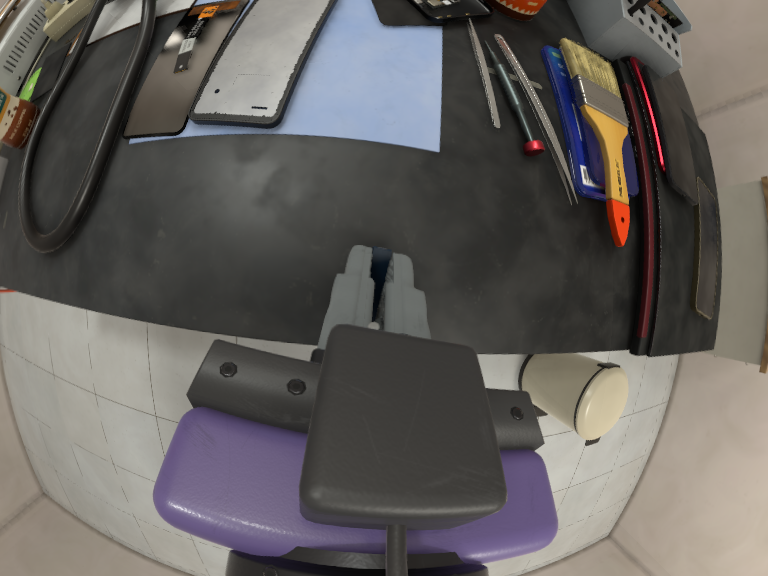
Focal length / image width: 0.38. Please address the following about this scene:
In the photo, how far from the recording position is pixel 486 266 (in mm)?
186

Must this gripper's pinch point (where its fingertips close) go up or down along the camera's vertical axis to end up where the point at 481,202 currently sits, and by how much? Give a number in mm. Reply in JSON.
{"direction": "up", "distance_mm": 49}

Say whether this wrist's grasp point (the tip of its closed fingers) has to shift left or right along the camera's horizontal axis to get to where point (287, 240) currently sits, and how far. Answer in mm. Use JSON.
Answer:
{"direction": "left", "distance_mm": 55}

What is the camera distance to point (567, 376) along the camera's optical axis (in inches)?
30.10

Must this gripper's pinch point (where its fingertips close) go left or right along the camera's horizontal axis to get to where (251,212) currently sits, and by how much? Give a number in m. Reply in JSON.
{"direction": "left", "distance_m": 0.079}

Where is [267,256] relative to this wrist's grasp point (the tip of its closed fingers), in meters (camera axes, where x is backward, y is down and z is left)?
(-0.011, -0.010, 0.068)

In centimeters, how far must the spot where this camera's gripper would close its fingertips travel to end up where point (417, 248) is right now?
3.7

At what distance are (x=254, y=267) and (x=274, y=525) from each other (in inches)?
6.06

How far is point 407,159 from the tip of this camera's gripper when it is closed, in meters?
0.079

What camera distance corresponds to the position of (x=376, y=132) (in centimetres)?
17.2

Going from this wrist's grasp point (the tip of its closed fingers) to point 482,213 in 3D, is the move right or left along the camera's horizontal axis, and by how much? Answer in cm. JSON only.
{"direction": "right", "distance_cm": 7.0}

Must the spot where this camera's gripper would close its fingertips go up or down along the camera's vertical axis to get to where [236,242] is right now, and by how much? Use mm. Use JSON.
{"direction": "up", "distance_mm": 20}

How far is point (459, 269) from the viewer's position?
0.603 feet

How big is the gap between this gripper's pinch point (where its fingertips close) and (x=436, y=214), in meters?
0.058

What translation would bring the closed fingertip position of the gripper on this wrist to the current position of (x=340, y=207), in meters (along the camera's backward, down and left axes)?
(-0.015, -0.040, 0.023)

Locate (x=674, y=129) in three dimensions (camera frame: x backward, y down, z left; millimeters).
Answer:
(-170, -174, -319)

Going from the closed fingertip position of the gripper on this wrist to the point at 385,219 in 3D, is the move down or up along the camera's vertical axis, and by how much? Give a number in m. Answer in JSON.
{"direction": "up", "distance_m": 0.033}

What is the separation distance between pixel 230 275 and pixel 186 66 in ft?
0.594

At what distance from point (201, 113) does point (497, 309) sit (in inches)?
9.81

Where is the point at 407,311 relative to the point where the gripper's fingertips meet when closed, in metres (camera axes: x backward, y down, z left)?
(0.045, 0.018, -0.013)
